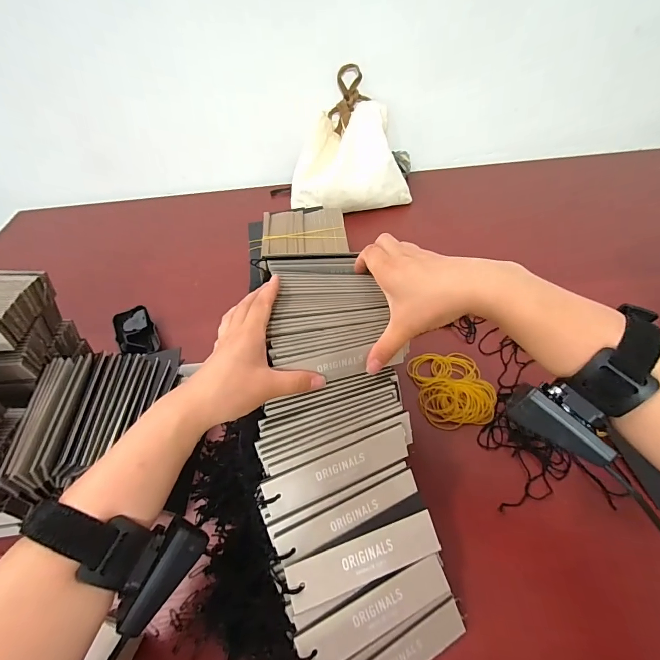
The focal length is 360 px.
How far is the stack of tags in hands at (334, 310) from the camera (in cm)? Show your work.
Opposite edges: (328, 257), (328, 381)
Physical size ~ 12.9 cm
Size in the image = 381 - 257 = 124 px
Depth = focal length * physical size / size in the image = 360 * 12.9 / 124 = 37.5 cm
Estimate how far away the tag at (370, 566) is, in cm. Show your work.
Opposite edges: (291, 589), (434, 525)
Physical size ~ 12.5 cm
Size in the image = sqrt((434 - 291)**2 + (589 - 525)**2) = 157 px
Depth = focal length * physical size / size in the image = 360 * 12.5 / 157 = 28.7 cm
